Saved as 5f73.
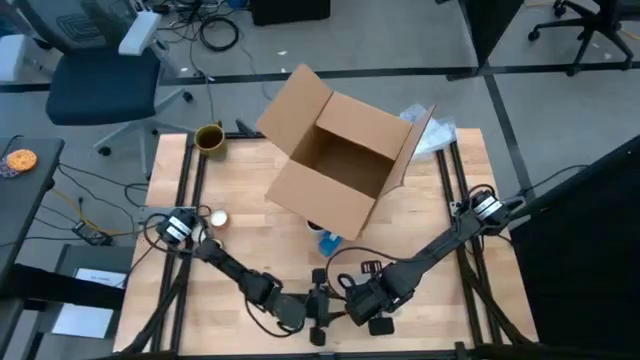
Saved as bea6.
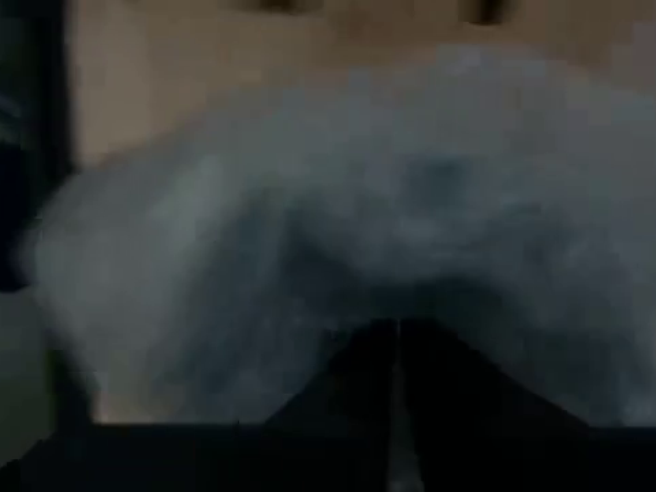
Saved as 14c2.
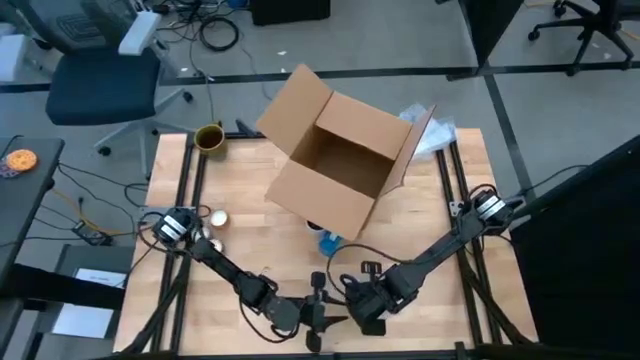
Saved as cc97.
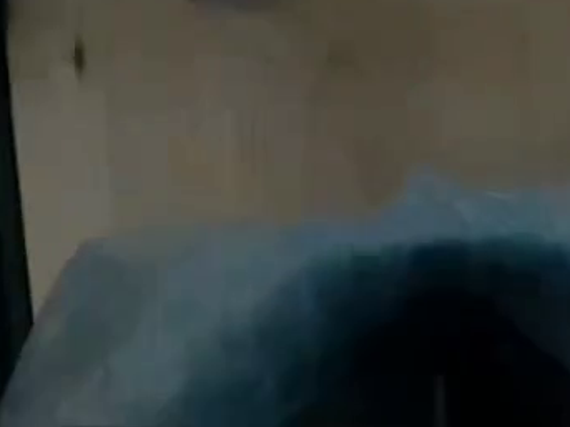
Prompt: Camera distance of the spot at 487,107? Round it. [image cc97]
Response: 15 centimetres

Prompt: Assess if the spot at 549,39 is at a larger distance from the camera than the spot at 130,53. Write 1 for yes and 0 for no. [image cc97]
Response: 0

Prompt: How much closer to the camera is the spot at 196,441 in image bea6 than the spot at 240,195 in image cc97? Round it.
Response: 12 centimetres

